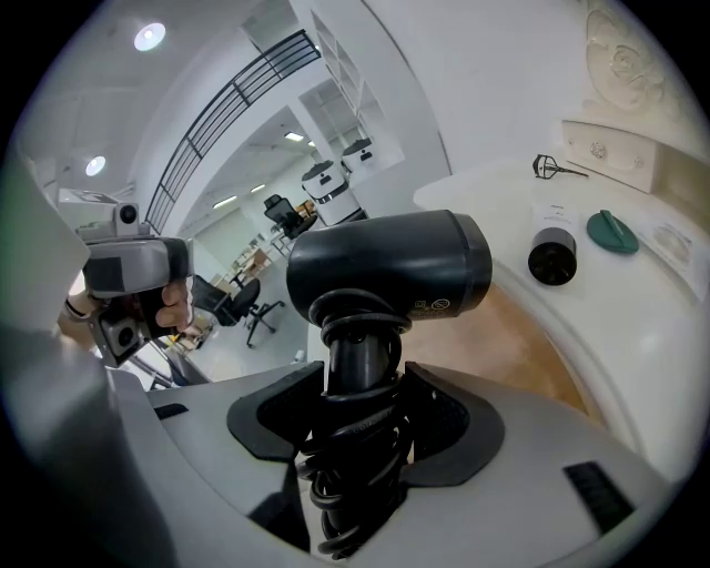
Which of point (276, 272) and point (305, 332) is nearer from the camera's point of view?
point (305, 332)

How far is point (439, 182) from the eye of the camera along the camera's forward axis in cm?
29.9

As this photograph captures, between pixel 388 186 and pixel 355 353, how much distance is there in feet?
3.479

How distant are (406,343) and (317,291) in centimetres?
20.3

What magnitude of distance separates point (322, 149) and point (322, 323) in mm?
3353

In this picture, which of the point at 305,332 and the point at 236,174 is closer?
the point at 305,332

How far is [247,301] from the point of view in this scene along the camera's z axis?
1.405 metres

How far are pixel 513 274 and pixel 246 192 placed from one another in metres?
5.554

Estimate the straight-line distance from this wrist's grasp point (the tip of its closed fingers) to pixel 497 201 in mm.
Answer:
250

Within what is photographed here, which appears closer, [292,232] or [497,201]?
[497,201]

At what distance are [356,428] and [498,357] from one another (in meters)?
0.207

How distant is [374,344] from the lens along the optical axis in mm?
94

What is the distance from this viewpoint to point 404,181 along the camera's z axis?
0.909m

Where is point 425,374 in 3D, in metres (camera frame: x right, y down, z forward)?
(0.037, 0.053, 0.085)

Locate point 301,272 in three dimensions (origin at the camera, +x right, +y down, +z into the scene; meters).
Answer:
(-0.037, -0.006, 0.102)

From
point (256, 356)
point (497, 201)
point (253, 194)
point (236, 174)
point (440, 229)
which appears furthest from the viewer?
point (253, 194)

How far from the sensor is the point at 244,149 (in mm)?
2279

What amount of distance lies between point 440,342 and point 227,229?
5772 mm

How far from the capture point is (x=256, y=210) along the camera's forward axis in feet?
14.017

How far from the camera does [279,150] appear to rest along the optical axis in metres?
3.121

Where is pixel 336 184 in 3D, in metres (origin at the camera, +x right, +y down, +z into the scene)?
(-0.324, -1.326, 2.089)

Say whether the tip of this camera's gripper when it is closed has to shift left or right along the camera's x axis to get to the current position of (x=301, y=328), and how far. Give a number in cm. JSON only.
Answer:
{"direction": "left", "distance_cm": 55.0}

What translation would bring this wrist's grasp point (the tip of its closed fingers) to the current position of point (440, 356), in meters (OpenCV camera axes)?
(0.121, 0.054, 0.107)

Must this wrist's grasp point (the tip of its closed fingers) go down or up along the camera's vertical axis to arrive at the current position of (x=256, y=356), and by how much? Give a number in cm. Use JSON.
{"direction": "down", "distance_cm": 73.0}

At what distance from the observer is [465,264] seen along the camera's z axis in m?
0.086

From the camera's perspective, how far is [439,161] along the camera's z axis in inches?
32.57

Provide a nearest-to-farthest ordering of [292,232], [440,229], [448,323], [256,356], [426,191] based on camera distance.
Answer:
[440,229] → [448,323] → [426,191] → [256,356] → [292,232]
